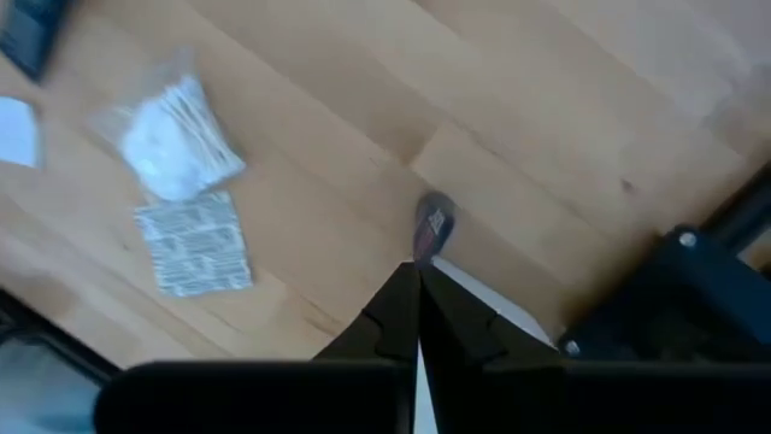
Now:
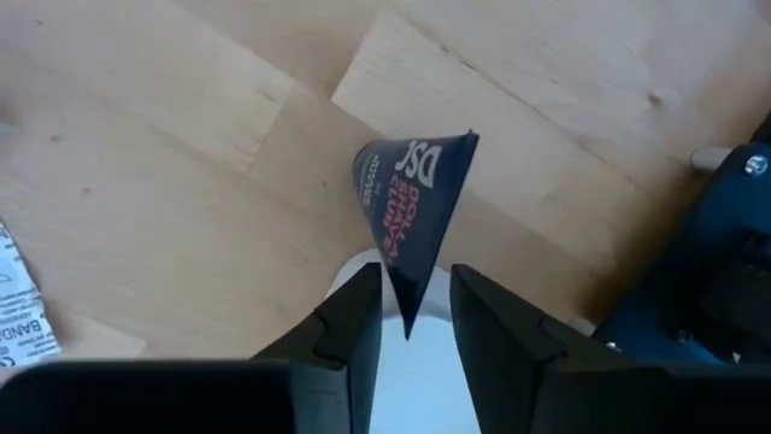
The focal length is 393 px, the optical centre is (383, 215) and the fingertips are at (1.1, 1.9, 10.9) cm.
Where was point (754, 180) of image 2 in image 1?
[688, 248]
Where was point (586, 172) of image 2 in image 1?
[574, 229]
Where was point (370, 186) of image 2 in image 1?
[418, 224]
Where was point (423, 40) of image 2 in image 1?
[469, 139]
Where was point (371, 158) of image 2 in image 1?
[424, 206]
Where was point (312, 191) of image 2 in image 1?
[391, 217]
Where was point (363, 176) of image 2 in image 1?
[419, 214]
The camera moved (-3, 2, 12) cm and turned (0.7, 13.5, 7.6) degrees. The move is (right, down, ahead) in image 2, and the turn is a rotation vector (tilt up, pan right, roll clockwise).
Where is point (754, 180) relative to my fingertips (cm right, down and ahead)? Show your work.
Match in image 1: (688, 248)
Lens distortion: small
Without the rotation = (688, 248) rotated by (-0.7, -13.5, -7.6) degrees = (563, 218)
Shift in x = 563 - 754 = -191 px
Pixels from centre = 563 - 383 = 180 px
Depth = (focal length · move right - pixels from centre · move ahead) / shift = (393 · (-3) - 180 · 12) / (-191) = (-1179 - 2160) / (-191) = -3339 / (-191) = 17.5 cm
Right of the camera ≈ 16.7 cm
Down from the camera ≈ -1.6 cm
Offset = (right, down, depth) - fingertips = (16.7, -1.6, 17.5) - (1.1, 1.9, 10.9) = (15.6, -3.5, 6.6) cm
If I closed now, would that point be between the fingertips? no
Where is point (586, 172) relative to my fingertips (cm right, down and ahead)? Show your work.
Match in image 1: (574, 229)
Lens distortion: small
Without the rotation = (574, 229) rotated by (-0.7, -13.5, -7.6) degrees = (470, 215)
Shift in x = 470 - 586 = -116 px
Pixels from centre = 470 - 383 = 87 px
Depth = (focal length · move right - pixels from centre · move ahead) / shift = (393 · (-3) - 87 · 12) / (-116) = (-1179 - 1044) / (-116) = -2223 / (-116) = 19.2 cm
Right of the camera = (x - centre x) · depth / focal length = (586 - 383) · 19.2 / 393 = 9.9 cm
Down from the camera = (y - centre y) · depth / focal length = (172 - 215) · 19.2 / 393 = -2.1 cm
Offset = (right, down, depth) - fingertips = (9.9, -2.1, 19.2) - (1.1, 1.9, 10.9) = (8.8, -4.0, 8.3) cm
If I closed now, would that point be between the fingertips? no
